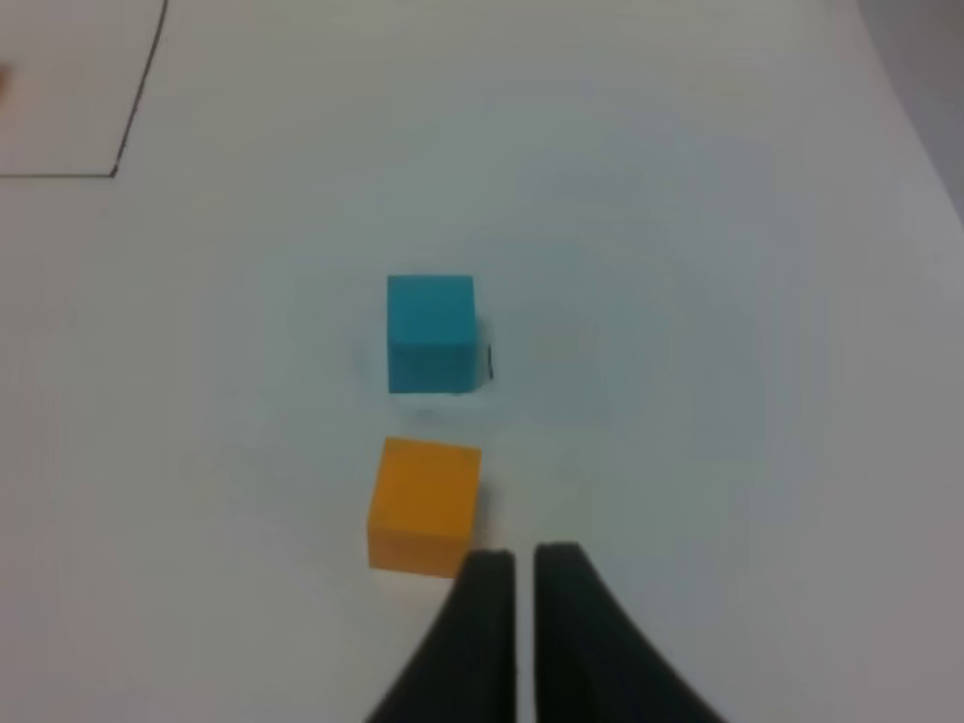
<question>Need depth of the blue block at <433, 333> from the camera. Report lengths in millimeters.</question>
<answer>~407 mm.</answer>
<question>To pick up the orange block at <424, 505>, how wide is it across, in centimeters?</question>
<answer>~4.1 cm.</answer>
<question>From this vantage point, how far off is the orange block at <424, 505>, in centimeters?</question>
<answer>~35.5 cm.</answer>
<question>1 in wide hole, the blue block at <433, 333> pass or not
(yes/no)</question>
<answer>No.</answer>
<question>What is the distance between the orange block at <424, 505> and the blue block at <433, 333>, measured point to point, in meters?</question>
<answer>~0.086 m.</answer>
